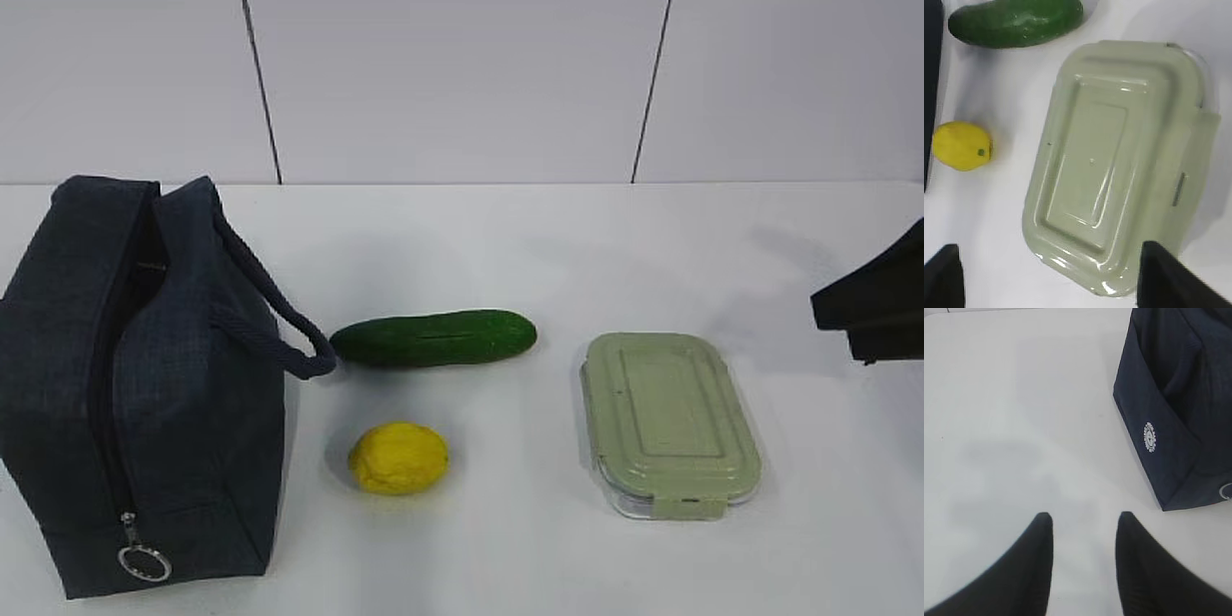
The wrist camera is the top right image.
Query: How far off is the lunch box located at (1116, 163) from the hand's fingertips? (in centimeters) A rough figure will do. Tell me briefly.
Result: 13cm in a straight line.
